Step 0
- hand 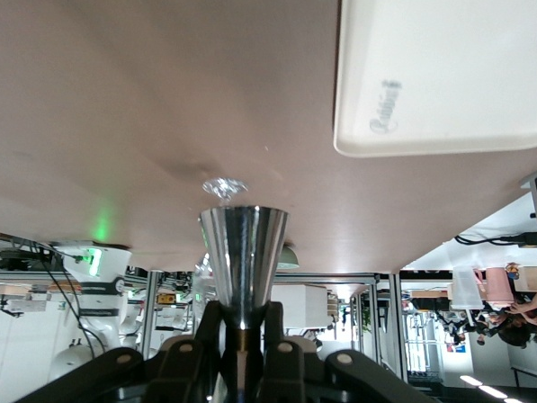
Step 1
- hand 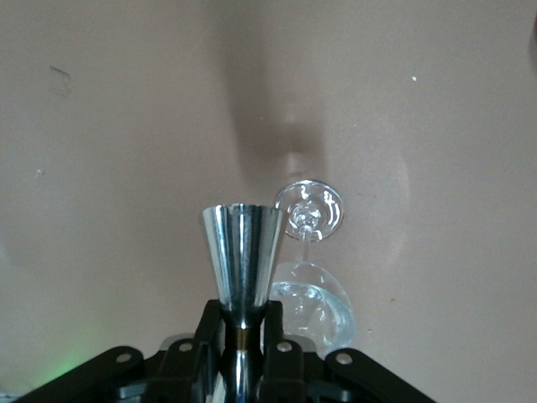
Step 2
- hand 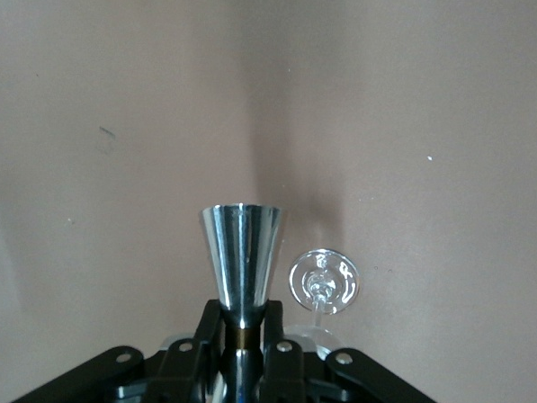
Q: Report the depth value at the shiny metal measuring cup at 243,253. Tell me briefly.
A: Depth: 13.7 cm.
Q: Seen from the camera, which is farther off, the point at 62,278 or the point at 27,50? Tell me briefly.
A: The point at 62,278, it's more distant.
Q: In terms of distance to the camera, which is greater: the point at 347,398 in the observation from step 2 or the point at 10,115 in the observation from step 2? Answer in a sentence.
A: That would be the point at 10,115 in the observation from step 2.
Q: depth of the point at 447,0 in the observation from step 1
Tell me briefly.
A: Depth: 24.4 cm.
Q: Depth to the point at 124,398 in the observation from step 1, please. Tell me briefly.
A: Around 10.6 cm.
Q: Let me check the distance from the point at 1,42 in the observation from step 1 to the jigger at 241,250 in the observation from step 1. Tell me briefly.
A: Roughly 32.8 cm in a straight line.
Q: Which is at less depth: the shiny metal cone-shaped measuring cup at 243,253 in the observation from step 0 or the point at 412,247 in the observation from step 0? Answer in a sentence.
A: It looks like the shiny metal cone-shaped measuring cup at 243,253 in the observation from step 0 is nearer.
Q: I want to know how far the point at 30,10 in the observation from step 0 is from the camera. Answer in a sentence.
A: The camera is 22.0 cm from the point at 30,10 in the observation from step 0.
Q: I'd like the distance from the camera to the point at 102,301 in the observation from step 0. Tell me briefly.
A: I'd say 101.5 cm.
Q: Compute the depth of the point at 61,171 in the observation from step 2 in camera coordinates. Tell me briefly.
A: Roughly 38.1 cm from the viewpoint.
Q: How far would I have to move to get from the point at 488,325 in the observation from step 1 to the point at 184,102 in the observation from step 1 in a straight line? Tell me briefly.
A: Approximately 39.7 cm.
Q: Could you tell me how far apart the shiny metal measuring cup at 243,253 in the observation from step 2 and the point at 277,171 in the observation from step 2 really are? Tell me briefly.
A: About 19.4 cm, straight-line.
